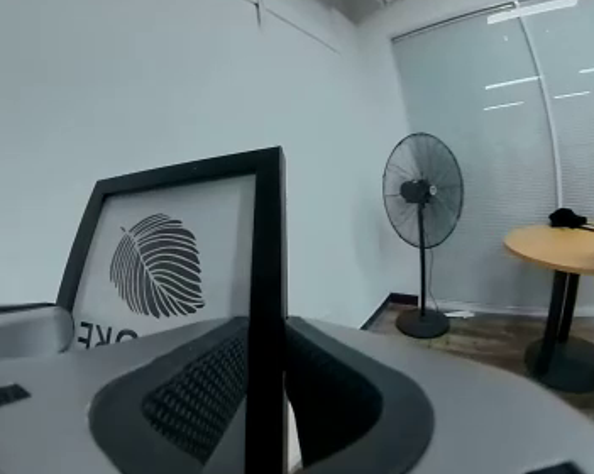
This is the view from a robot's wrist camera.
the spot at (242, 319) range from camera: 11.0 centimetres
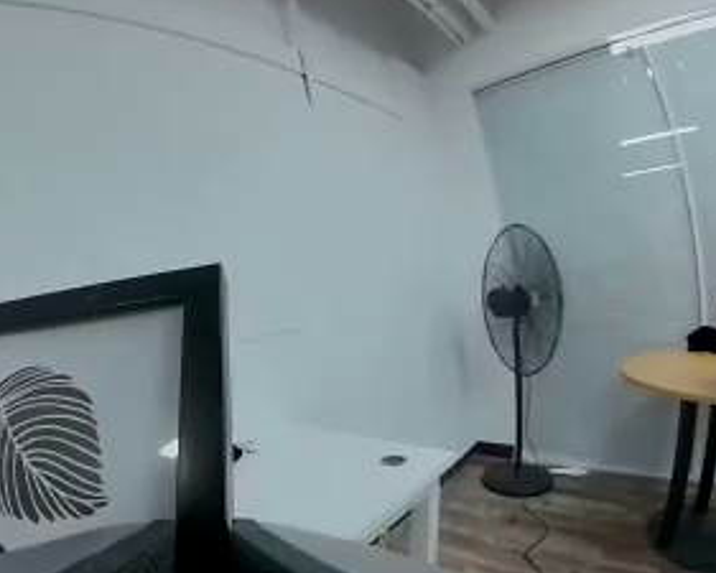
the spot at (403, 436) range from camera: 197.3 centimetres
